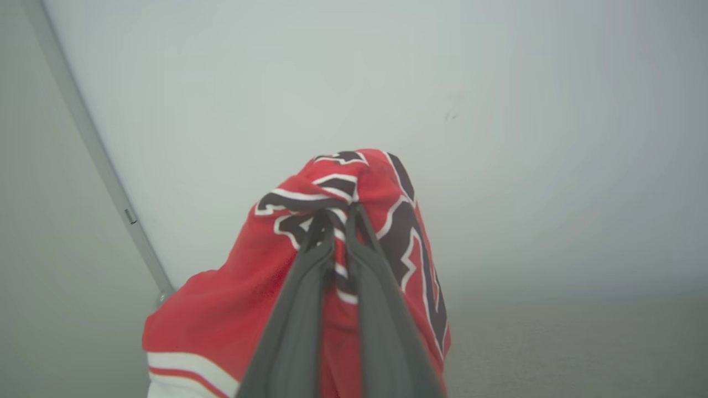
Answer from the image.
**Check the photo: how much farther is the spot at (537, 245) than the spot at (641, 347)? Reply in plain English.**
Looks like 20.1 cm.

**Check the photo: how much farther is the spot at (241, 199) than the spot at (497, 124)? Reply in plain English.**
Looks like 13.6 cm.

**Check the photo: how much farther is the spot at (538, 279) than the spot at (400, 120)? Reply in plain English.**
Looks like 7.4 cm.

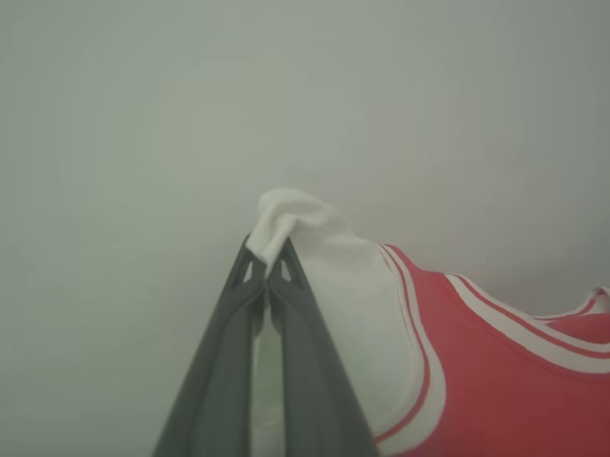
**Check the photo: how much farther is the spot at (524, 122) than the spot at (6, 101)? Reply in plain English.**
Looks like 11.0 cm.

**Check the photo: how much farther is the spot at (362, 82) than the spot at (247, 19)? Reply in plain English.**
Looks like 4.1 cm.

